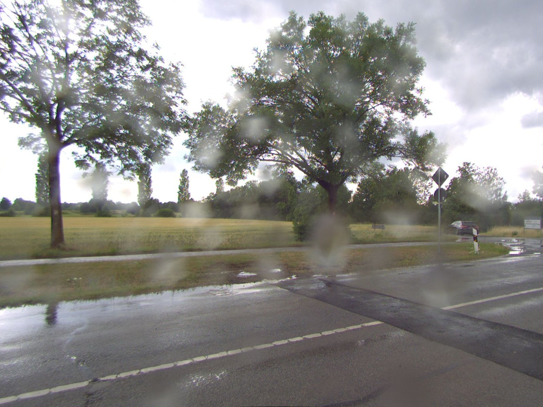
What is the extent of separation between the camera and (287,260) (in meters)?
10.6

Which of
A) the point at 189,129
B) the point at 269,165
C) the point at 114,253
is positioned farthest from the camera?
the point at 269,165

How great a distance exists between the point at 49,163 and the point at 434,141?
20531mm

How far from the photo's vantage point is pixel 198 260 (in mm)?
10443

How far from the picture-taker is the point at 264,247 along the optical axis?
15025 millimetres

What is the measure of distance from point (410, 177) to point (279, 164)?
154ft

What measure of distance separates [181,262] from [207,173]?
7.37 metres

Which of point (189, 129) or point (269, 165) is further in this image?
point (269, 165)

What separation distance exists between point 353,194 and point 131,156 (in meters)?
61.1

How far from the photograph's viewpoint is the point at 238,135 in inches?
726

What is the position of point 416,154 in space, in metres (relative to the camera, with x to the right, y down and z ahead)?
(8.77, -2.84, 19.92)

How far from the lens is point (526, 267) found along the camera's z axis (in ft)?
29.7

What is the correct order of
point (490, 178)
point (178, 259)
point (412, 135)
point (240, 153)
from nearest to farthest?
point (178, 259) < point (240, 153) < point (412, 135) < point (490, 178)

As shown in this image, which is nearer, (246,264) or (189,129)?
(246,264)

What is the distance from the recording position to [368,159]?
23.2 meters

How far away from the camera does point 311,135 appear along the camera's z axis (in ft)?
56.7

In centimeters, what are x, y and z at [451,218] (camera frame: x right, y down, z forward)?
(2992, 233, 5473)

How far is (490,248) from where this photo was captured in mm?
13643

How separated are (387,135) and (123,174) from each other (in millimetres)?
15288

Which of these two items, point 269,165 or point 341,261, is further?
point 269,165

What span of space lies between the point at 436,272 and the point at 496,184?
5660 centimetres

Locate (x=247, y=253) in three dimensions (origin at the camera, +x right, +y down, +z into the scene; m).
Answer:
(-0.86, 1.71, 11.92)

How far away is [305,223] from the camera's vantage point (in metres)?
19.1
